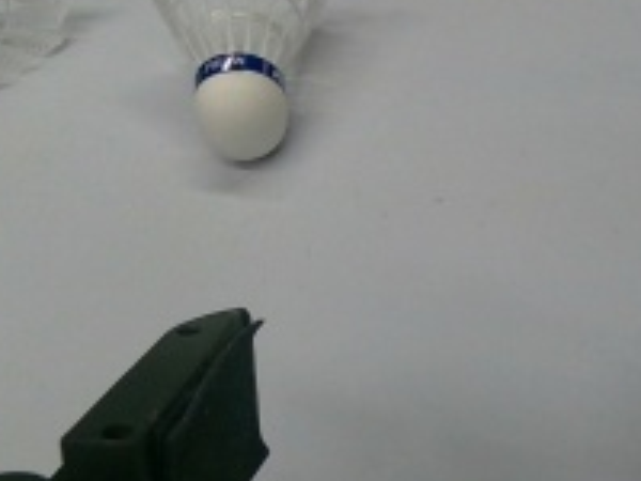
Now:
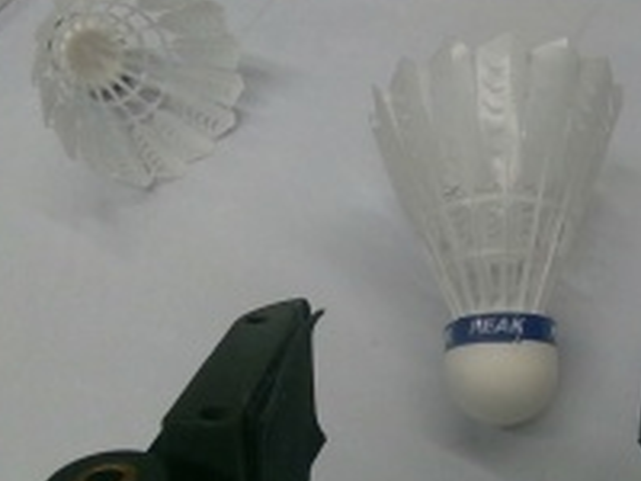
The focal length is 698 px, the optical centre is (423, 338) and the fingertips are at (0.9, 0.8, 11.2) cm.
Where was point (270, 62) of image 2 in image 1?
[97, 7]
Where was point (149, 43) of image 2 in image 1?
out of view
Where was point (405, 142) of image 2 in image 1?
out of view
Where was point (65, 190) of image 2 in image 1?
out of view
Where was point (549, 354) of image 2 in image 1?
[278, 93]
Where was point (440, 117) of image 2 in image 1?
out of view
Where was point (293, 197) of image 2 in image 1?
[106, 78]
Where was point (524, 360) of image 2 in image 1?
[254, 88]
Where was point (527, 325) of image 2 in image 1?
[256, 63]
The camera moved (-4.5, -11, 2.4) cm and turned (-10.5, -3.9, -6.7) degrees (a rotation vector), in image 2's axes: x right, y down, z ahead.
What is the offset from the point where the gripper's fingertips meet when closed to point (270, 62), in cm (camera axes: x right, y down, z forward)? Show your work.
In image 1: (97, 7)
Lens distortion: small
Corrected for the turn = (97, 7) rotated by (10.5, 3.9, 6.7) degrees = (171, -192)
Disparity in y = -192 - 62 = -254 px
Pixels from centre = -192 - 338 = -530 px
Depth = (focal length * move down - pixels from centre * move ahead) / disparity = (698 * (-11) - (-530) * 2.4) / (-254) = (-7678 - (-1272)) / (-254) = -6406 / (-254) = 25.2 cm
Right of the camera = (x - centre x) * depth / focal length = (270 - 423) * 25.2 / 698 = -5.5 cm
Down from the camera = (y - centre y) * depth / focal length = (62 - 338) * 25.2 / 698 = -10.0 cm
Offset = (right, down, depth) - fingertips = (-5.5, -10.0, 25.2) - (0.9, 0.8, 11.2) = (-6.4, -10.8, 14.0) cm
Between the fingers? no
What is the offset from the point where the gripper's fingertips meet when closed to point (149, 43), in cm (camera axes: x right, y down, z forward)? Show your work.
In image 1: out of view, so can't triangulate
Depth by eye ≈ 23.1 cm
Right of the camera ≈ -9.2 cm
Down from the camera ≈ -9.9 cm
Offset = (right, down, depth) - fingertips = (-9.2, -9.9, 23.1) - (0.9, 0.8, 11.2) = (-10.1, -10.7, 11.9) cm
Between the fingers? no
